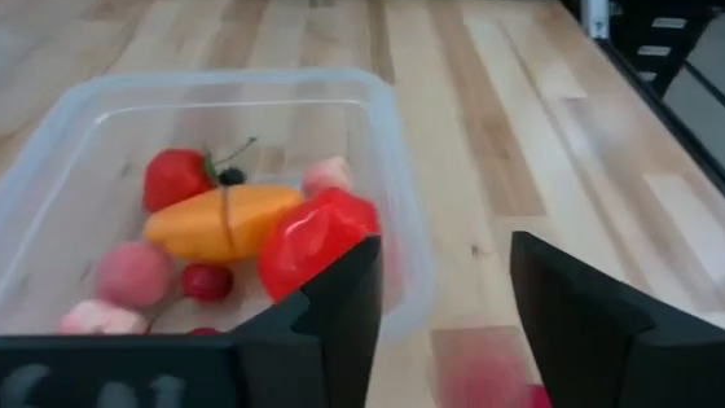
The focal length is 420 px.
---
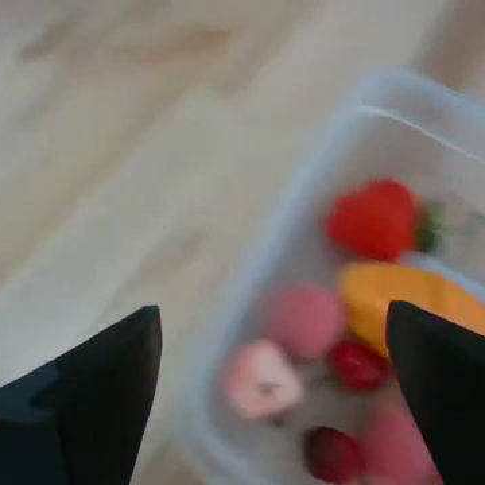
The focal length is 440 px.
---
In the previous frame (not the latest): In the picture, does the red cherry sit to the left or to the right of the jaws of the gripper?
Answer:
Left.
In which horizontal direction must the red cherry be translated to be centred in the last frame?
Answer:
Left.
